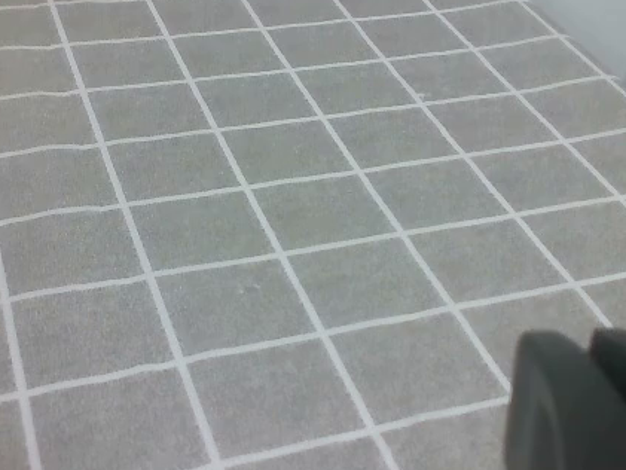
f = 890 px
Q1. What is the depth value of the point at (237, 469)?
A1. About 254 mm.

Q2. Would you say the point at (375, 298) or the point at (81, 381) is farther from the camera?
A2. The point at (375, 298).

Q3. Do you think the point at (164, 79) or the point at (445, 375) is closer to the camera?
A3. The point at (445, 375).

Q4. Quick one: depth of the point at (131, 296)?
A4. About 298 mm.

